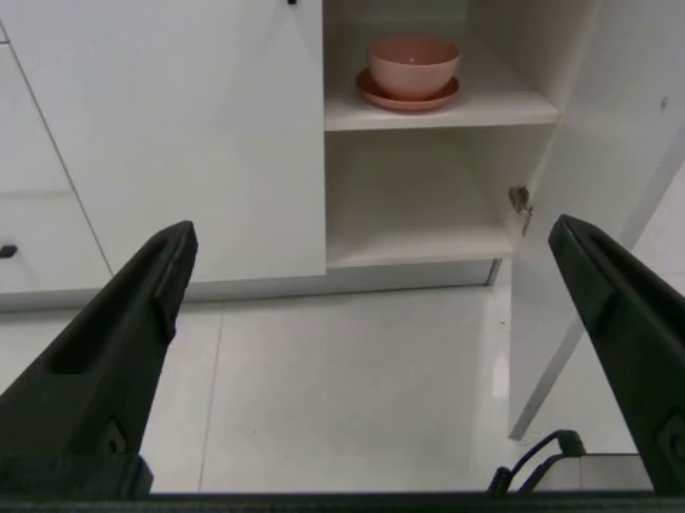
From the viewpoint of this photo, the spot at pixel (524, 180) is 843mm away.
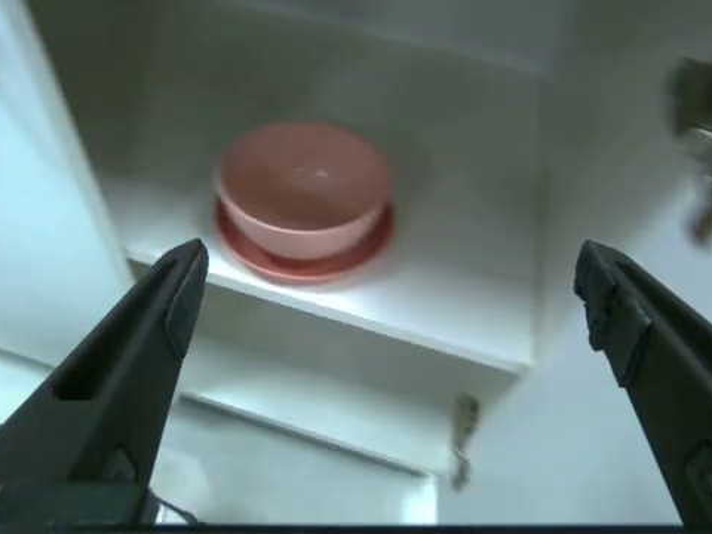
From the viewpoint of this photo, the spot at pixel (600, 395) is 288mm away.
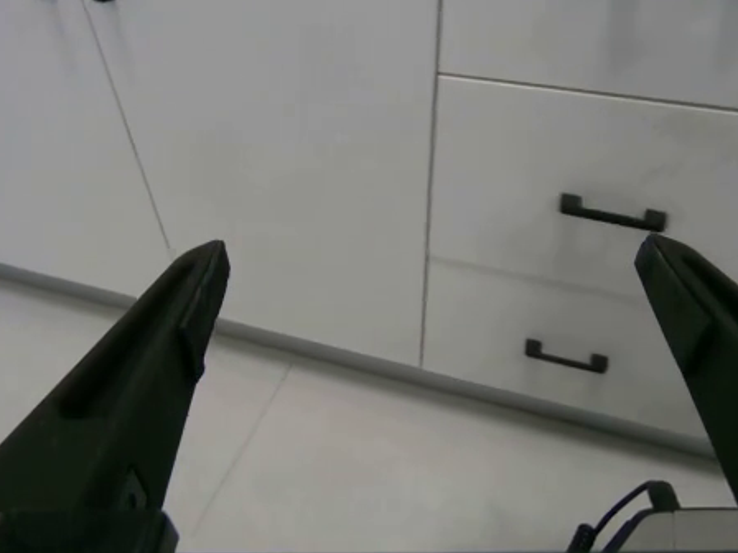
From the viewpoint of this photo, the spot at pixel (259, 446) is 785mm away.
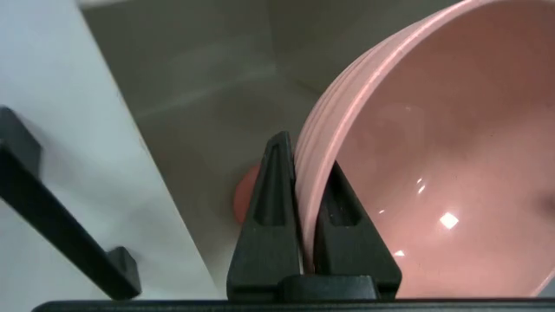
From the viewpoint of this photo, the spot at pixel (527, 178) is 150mm away.
